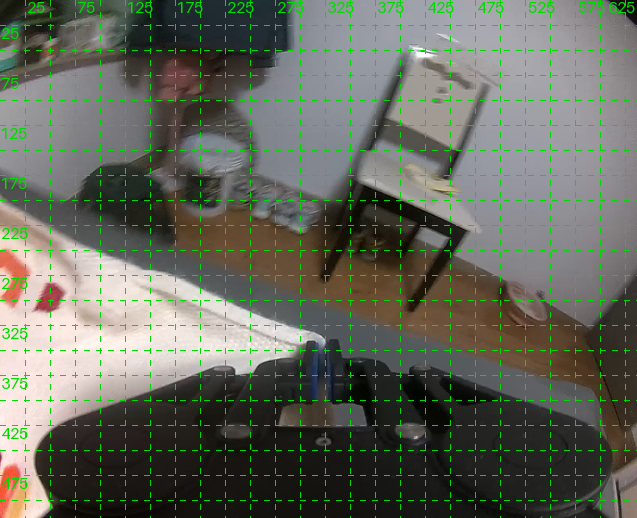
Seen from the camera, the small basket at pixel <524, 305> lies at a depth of 51.5 in.
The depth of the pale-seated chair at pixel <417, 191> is 33.2 in.
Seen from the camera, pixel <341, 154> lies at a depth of 49.6 in.
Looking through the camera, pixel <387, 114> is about 40.2 in away.
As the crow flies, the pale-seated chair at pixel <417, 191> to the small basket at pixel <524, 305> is 39.6 in.
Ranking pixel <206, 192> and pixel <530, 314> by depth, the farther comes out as pixel <530, 314>.
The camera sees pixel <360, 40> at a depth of 36.1 in.
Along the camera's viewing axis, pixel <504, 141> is 41.5 in out.
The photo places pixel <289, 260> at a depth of 40.7 in.
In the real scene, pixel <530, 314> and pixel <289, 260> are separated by 49.9 in, point to point.
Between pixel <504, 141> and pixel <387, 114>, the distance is 22.5 in.
